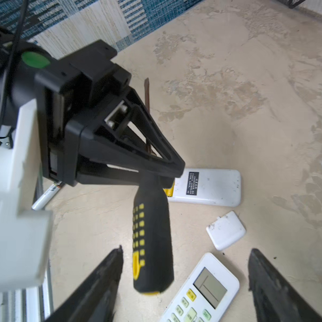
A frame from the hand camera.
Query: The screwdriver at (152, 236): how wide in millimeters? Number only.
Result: 26
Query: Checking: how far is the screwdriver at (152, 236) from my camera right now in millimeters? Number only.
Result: 120
